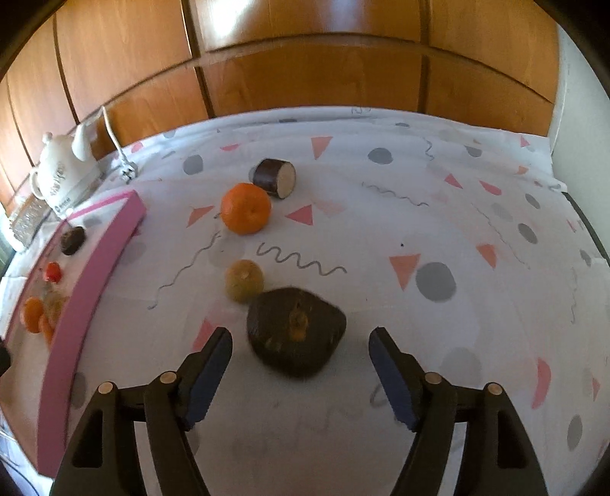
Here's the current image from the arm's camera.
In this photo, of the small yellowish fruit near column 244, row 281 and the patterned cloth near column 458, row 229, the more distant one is the patterned cloth.
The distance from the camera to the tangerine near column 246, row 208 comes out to 17 cm.
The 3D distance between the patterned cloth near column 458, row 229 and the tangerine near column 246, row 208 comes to 18 cm.
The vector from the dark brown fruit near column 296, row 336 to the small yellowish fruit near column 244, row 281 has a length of 5 cm.
